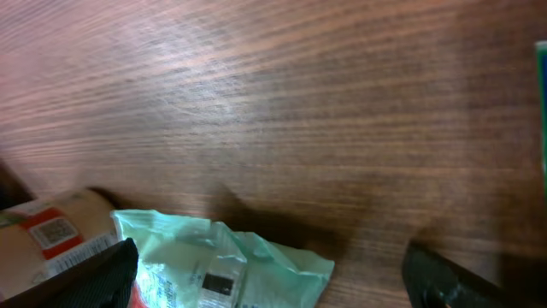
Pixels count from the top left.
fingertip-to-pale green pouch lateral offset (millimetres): left 21
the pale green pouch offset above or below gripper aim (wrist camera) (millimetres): down 6
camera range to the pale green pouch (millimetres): 97
